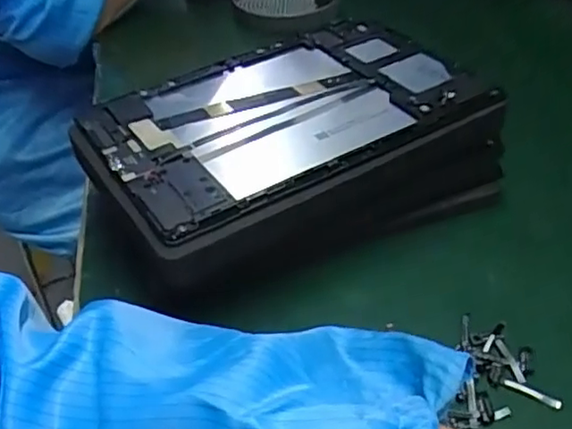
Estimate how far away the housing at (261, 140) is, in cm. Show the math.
Endpoints: (124, 233), (504, 93)
Actual size ≈ 27.1 cm
Apparent size = √((504 - 124)² + (233 - 93)²) = 405 px
Focal length ≈ 630 px
Distance from the camera = focal length · actual size / apparent size = 630 · 27.1 / 405 = 42.2 cm
